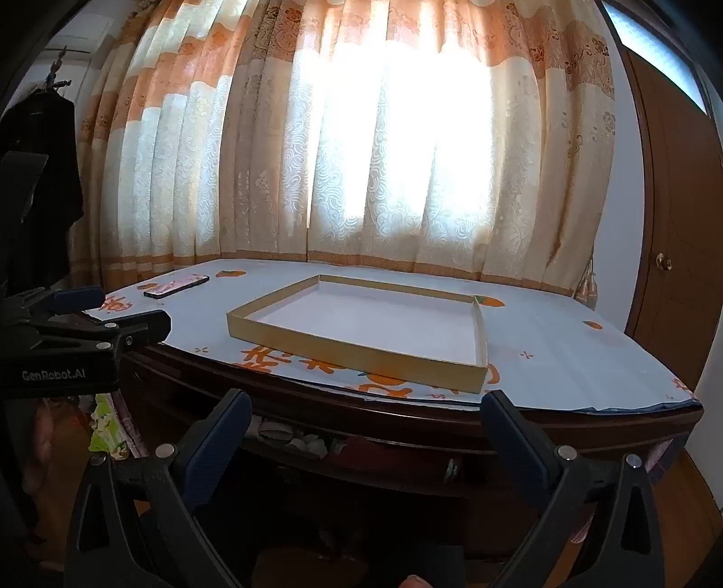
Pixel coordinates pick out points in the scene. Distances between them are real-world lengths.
direct distance the spot at (575, 174)–the spot at (568, 236)	0.18 meters
distance camera to the spot at (159, 175)	0.72 meters
the spot at (575, 174) depth	0.52 meters
